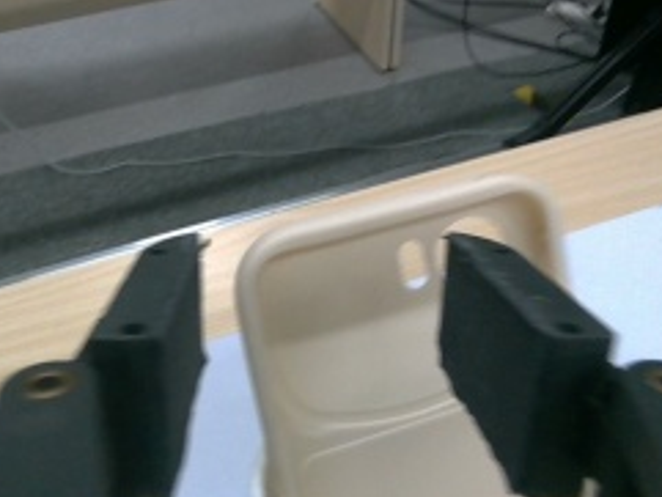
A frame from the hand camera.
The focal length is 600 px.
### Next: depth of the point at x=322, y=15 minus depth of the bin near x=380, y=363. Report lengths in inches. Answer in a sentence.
The distance from the camera to the point at x=322, y=15 exceeds that to the bin near x=380, y=363 by 74.8 in.

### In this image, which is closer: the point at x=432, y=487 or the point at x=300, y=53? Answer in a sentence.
Checking the point at x=432, y=487 against the point at x=300, y=53, the one with less depth is the point at x=432, y=487.

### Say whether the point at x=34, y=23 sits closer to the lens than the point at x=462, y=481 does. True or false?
false

